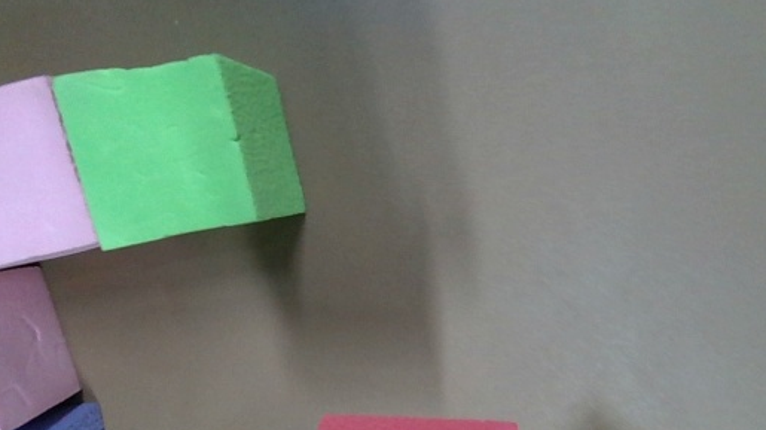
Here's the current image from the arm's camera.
Pushed sideways the long way to the frame's border, which border does the pale pink block seen at (29,209) hit, right or left?
right
If a divider is placed between the pale pink block seen at (29,209) and the green block seen at (182,149), on which side of it in the image does the pale pink block seen at (29,209) end up, right or left?
left
